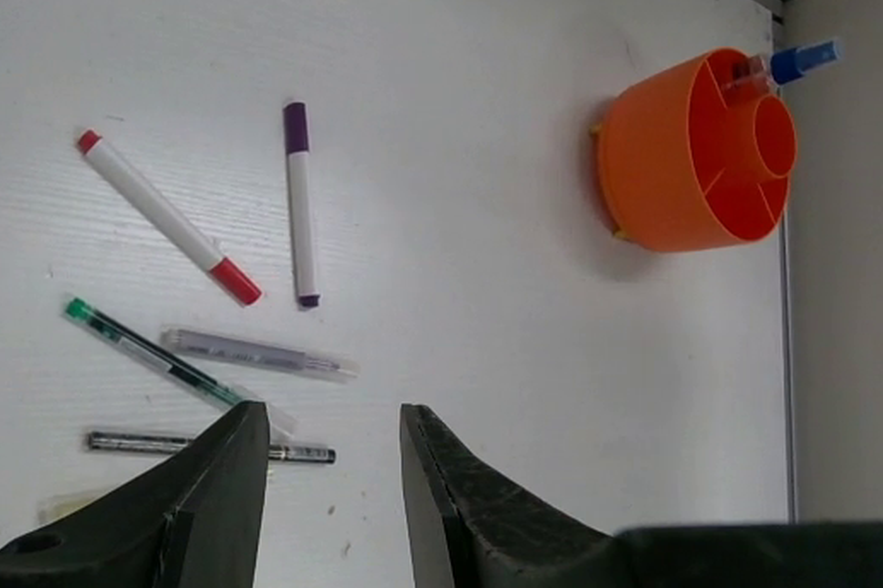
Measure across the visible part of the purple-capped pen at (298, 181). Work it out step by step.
Actual size ~ 12.2 cm
Edge pixels: (294, 103), (307, 307)
Apparent size = sqrt((307 - 294)**2 + (307 - 103)**2) = 204 px
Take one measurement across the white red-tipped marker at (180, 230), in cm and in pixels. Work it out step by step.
Actual size ~ 12.1 cm
Edge pixels: (82, 137), (254, 301)
Apparent size = sqrt((254 - 82)**2 + (301 - 137)**2) = 238 px
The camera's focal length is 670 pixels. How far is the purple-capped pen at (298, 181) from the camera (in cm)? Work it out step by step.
Distance from the camera = focal length * actual size / apparent size = 670 * 12.2 / 204 = 40.1 cm
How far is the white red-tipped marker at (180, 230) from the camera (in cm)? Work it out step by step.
Distance from the camera = focal length * actual size / apparent size = 670 * 12.1 / 238 = 34.1 cm
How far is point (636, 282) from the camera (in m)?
0.580
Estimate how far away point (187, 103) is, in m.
0.369
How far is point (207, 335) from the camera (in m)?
0.363
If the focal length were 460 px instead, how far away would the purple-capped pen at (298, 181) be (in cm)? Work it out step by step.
Distance from the camera = focal length * actual size / apparent size = 460 * 12.2 / 204 = 27.5 cm
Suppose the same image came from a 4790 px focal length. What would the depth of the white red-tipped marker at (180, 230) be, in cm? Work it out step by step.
Distance from the camera = focal length * actual size / apparent size = 4790 * 12.1 / 238 = 243.5 cm
